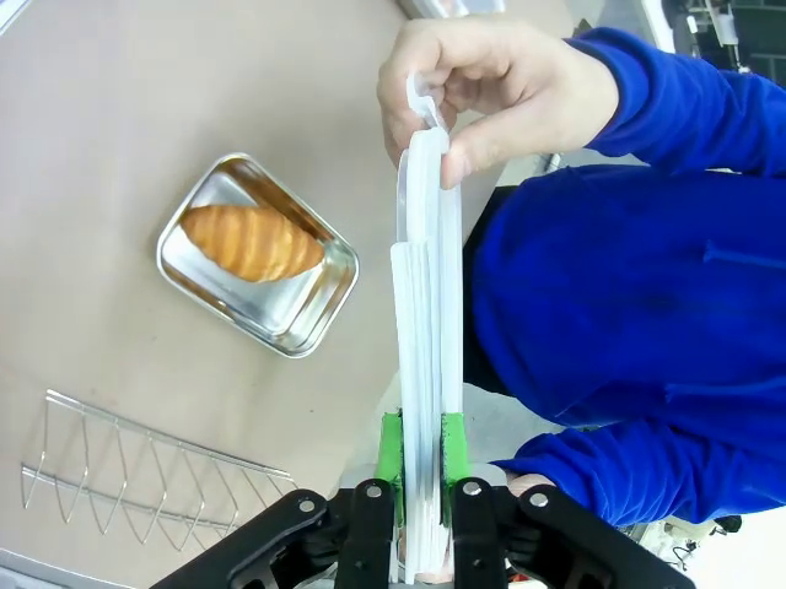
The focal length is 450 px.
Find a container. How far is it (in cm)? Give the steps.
Location: (287, 313)
Edges: (219, 315), (303, 203)
Span in pixels = √((303 − 219)² + (315 − 203)²) = 140 px
True span ≈ 12.8 cm
Distance from the camera = focal length × true span ÷ span in pixels = 450 × 12.8 ÷ 140 = 41.1 cm
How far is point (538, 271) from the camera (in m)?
0.508
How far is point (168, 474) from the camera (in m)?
0.390
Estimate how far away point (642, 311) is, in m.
0.415
